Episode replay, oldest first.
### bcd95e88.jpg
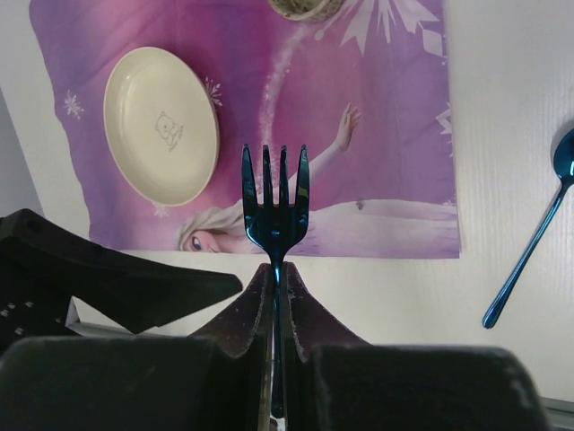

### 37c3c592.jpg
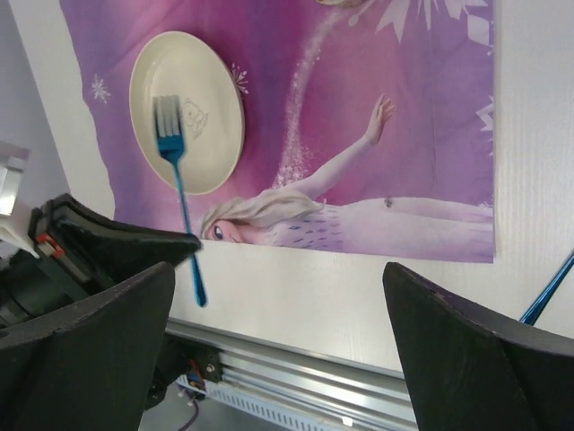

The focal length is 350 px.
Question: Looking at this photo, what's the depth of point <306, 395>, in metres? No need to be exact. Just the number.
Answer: 0.51

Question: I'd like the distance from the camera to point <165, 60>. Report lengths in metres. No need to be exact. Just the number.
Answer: 0.45

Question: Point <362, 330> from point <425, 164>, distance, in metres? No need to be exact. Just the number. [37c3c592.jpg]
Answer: 0.21

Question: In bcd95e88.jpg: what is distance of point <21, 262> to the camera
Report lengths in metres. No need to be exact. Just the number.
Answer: 0.17

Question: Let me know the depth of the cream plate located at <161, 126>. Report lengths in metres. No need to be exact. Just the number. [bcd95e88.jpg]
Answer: 0.47

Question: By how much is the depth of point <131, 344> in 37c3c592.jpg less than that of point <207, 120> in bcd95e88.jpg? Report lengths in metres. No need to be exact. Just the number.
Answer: 0.33

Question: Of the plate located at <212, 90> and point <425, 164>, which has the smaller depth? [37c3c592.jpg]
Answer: point <425, 164>

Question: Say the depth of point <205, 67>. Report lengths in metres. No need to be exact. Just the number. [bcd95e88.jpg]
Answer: 0.42

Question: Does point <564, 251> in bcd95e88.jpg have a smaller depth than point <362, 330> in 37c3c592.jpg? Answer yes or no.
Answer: yes

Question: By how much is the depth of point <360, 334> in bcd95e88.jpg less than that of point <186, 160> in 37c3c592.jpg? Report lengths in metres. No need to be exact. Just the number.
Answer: 0.07

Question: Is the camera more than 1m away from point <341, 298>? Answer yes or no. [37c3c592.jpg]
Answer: no

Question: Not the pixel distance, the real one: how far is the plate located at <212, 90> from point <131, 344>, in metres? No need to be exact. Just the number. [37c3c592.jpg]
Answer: 0.38

